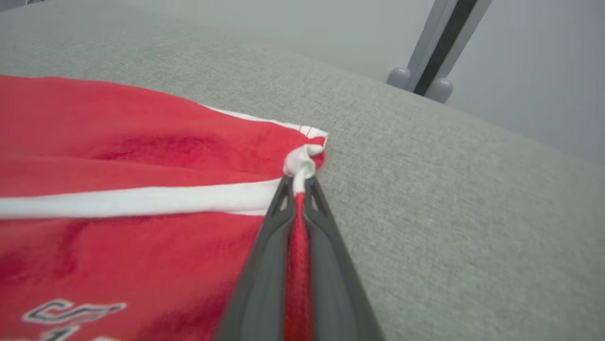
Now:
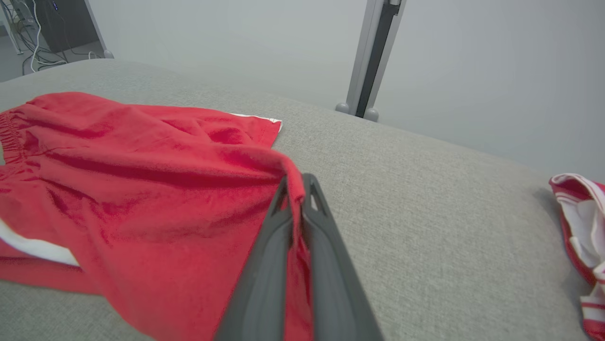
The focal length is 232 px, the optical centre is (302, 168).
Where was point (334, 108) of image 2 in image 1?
[388, 75]
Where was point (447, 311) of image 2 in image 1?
out of view
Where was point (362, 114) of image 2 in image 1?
[426, 85]
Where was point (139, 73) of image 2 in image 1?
[100, 20]
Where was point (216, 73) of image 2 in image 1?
[230, 19]
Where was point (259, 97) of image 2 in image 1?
[284, 65]
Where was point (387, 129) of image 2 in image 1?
[518, 143]
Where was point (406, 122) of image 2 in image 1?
[493, 104]
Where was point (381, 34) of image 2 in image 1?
out of view
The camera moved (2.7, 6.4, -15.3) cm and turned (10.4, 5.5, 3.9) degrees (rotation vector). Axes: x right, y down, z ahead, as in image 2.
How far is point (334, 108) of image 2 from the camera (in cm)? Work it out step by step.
Match in image 1: (388, 75)
Lens distortion: small
Without the rotation = (388, 75) rotated by (-10.4, -5.5, -3.9) degrees = (355, 119)
Parallax in x = 355 - 334 = 21 px
Pixels from centre = 355 - 302 = 53 px
Depth = (focal length * move right - pixels from centre * move ahead) / parallax = (232 * 2.7 - 53 * (-15.3)) / 21 = (626.4 - (-810.9)) / 21 = 1437.3 / 21 = 68.4 cm
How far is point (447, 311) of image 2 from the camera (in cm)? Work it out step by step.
Match in image 1: out of view, so can't triangulate
Estimated depth ~ 15.1 cm
